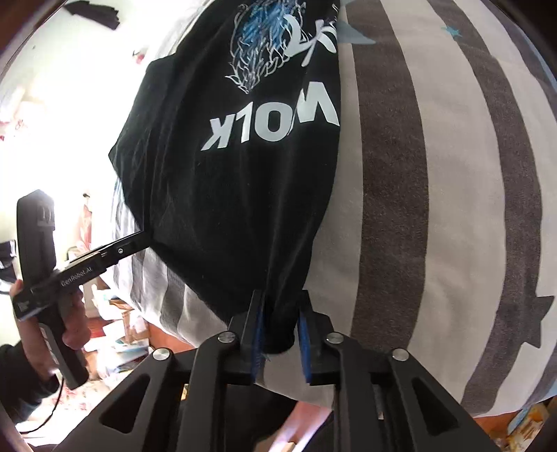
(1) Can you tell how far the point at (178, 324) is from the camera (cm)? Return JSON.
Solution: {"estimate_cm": 19.7}
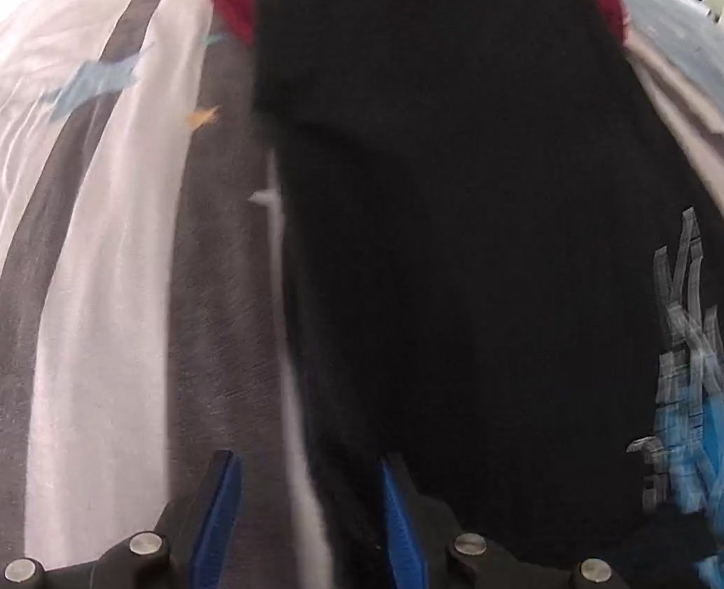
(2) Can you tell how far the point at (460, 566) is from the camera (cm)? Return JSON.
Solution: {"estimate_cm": 6.8}
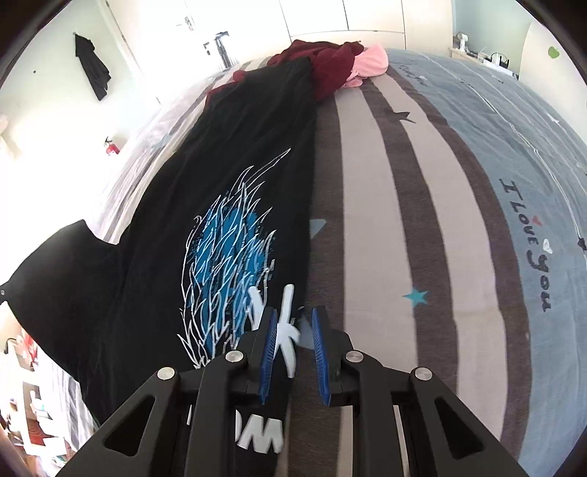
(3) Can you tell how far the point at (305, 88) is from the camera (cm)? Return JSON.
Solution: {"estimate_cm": 31.1}
